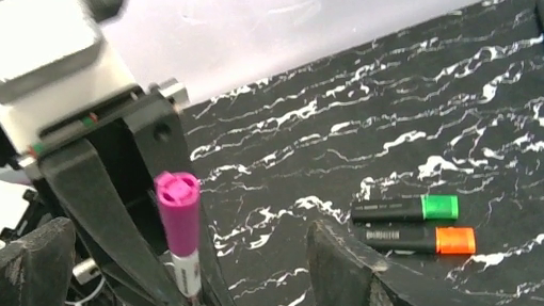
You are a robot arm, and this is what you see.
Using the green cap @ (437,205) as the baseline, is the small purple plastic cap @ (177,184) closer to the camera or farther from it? closer
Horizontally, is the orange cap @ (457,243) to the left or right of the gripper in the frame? right
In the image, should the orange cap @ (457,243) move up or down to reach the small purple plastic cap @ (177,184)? up
